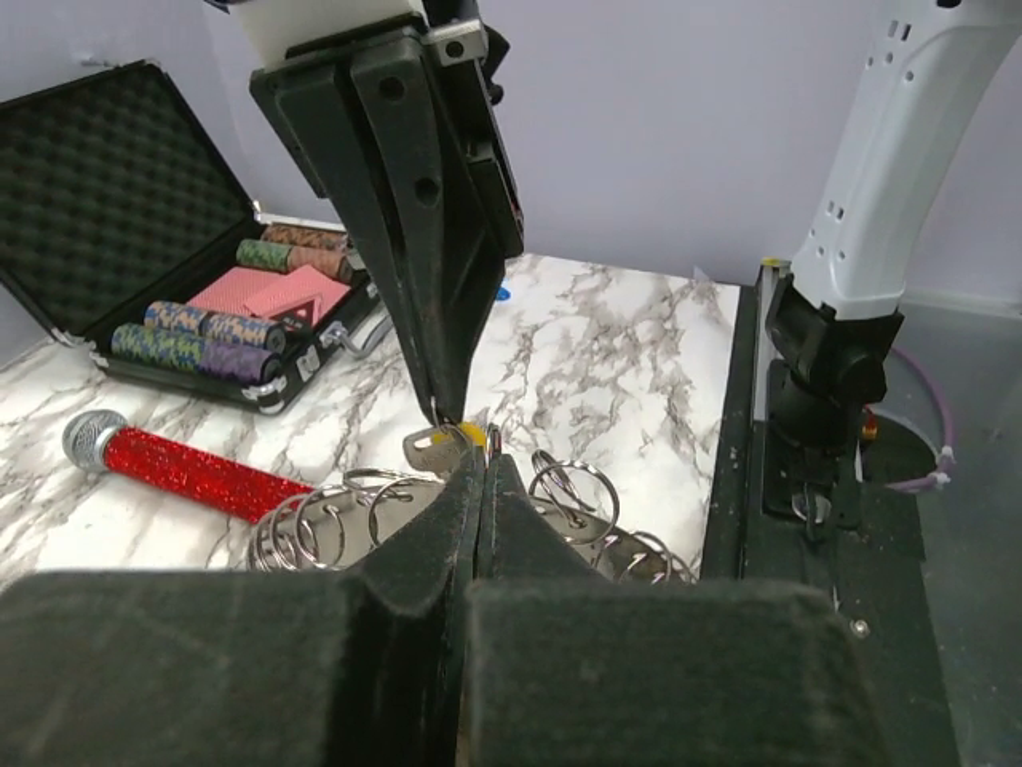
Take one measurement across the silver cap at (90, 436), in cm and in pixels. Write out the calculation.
Actual span: about 4.7 cm
Endpoints: (77, 465), (103, 410)
Span in pixels = sqrt((103 - 77)^2 + (465 - 410)^2) = 61 px
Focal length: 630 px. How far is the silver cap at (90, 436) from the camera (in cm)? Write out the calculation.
Distance from the camera = focal length * actual span / span in pixels = 630 * 4.7 / 61 = 48.5 cm
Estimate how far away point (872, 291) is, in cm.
41.6
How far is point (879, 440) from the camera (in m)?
0.545
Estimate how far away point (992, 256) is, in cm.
67.1
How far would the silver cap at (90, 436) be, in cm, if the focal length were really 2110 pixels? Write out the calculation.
Distance from the camera = focal length * actual span / span in pixels = 2110 * 4.7 / 61 = 162.6 cm
